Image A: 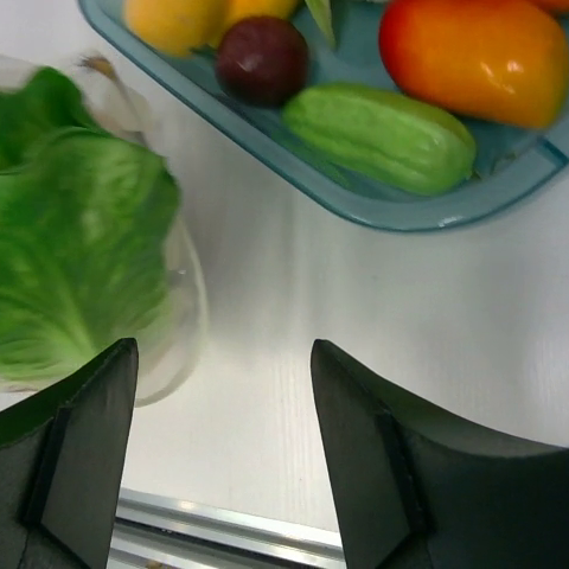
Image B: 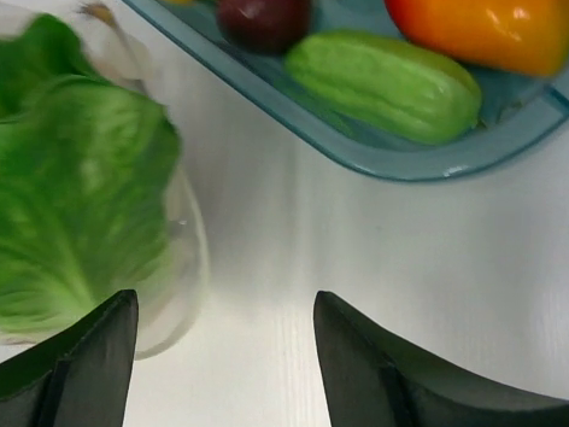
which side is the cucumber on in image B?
right

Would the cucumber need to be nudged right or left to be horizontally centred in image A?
left

